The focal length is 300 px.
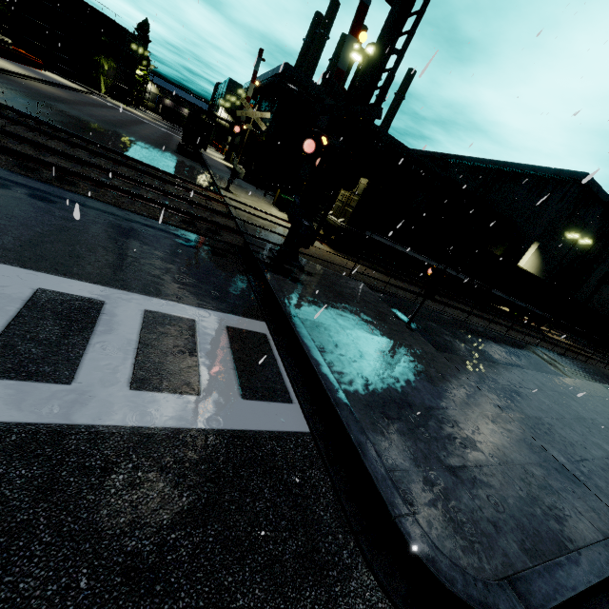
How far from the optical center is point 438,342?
11641 mm

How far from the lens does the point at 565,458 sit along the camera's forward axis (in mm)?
6625

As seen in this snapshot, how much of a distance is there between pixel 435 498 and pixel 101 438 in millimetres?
3922

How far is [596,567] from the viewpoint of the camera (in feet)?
13.2

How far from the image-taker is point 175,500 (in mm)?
2771

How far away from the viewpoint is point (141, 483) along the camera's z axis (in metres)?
2.77

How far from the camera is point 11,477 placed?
2.41 metres

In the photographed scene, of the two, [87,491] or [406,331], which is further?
[406,331]

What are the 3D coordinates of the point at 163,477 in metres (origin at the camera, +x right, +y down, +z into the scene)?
(-1.35, 1.65, 2.90)

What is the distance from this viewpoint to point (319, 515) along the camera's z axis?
10.7 ft

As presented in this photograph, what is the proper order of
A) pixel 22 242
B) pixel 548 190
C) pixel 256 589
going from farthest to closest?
pixel 548 190 → pixel 22 242 → pixel 256 589

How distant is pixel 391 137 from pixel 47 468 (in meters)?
37.9

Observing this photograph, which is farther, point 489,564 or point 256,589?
point 489,564

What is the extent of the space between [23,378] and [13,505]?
1.36 metres

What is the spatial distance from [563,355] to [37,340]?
3066 centimetres

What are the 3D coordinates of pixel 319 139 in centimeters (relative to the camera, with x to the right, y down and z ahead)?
(36, -398, 734)

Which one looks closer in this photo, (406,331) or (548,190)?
(406,331)

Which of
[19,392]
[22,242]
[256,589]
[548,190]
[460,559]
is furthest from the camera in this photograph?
[548,190]

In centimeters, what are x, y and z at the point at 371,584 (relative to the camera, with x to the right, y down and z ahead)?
(64, 266, 289)

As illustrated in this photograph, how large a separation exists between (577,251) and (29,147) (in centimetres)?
5264

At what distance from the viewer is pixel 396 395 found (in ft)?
18.9

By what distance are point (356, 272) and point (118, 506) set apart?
41.1 ft

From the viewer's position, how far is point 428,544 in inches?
126
